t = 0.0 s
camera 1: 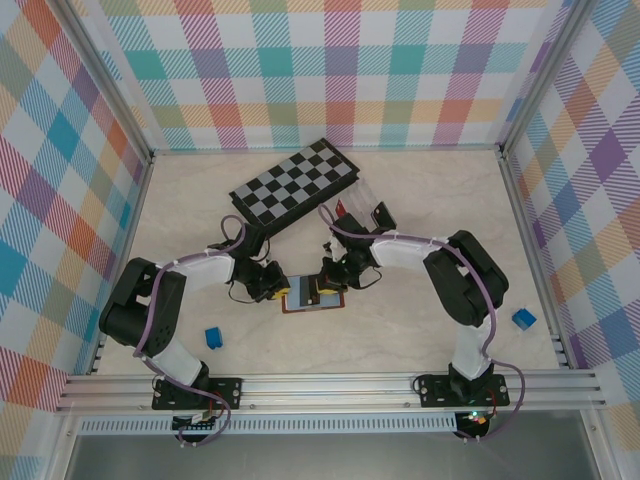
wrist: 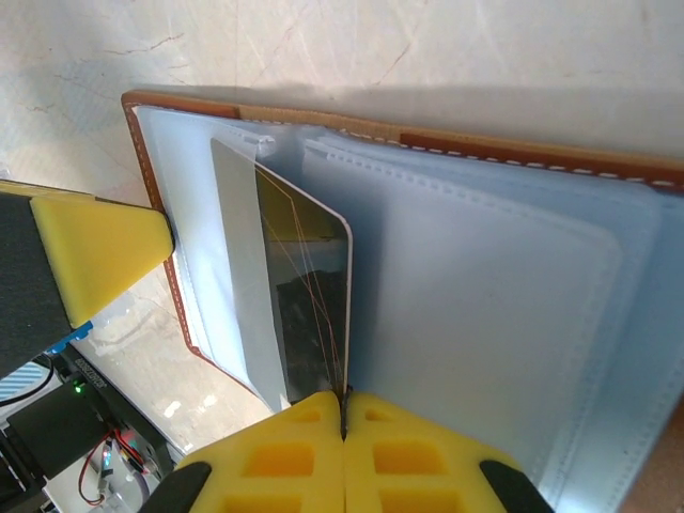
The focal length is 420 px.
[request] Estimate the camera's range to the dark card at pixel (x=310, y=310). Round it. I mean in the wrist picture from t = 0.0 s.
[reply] around 9 centimeters
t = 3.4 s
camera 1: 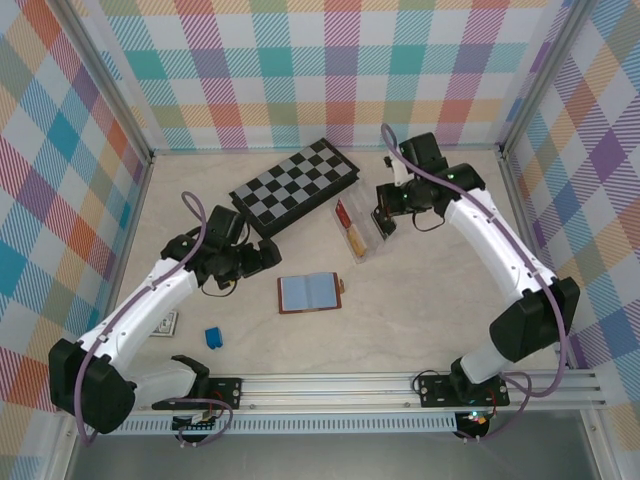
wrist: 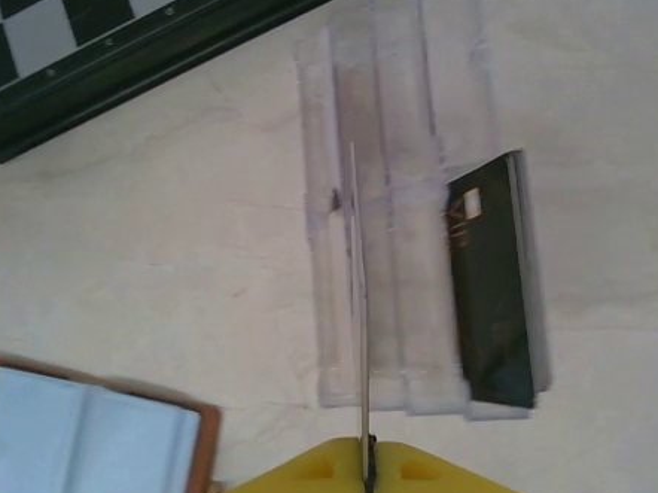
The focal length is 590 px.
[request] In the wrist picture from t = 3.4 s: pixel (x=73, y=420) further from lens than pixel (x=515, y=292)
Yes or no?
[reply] yes
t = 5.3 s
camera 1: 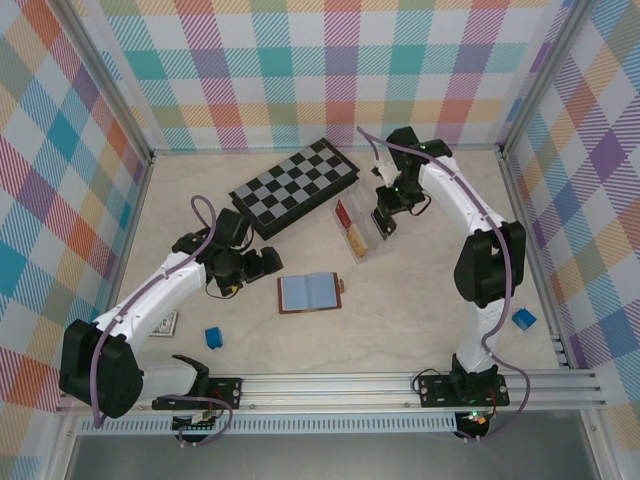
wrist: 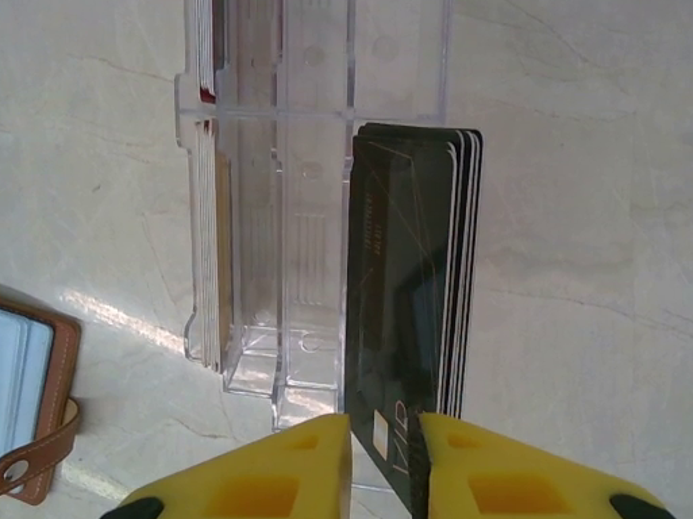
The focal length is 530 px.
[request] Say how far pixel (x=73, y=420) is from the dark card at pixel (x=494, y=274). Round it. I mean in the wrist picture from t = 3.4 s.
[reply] around 27 centimeters
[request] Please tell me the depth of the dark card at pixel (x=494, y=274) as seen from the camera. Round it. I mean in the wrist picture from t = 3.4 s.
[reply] around 21 centimeters
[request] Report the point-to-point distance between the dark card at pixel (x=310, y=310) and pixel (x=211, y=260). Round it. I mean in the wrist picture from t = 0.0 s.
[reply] around 5 centimeters
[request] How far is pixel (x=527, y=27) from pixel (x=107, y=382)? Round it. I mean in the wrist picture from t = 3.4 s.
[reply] around 32 centimeters
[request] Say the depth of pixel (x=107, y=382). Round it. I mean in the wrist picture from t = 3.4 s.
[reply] around 36 centimeters
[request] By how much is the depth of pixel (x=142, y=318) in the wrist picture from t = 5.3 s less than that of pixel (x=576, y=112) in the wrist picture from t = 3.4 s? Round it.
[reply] 6 centimeters
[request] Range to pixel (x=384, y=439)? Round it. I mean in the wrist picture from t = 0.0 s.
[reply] around 7 centimeters
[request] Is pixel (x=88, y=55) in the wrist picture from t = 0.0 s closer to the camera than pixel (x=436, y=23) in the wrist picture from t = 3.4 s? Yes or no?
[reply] yes
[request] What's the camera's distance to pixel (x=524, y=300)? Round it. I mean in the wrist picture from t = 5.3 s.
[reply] around 22 centimeters
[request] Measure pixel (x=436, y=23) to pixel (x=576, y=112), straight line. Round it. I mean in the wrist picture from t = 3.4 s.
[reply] around 10 centimeters
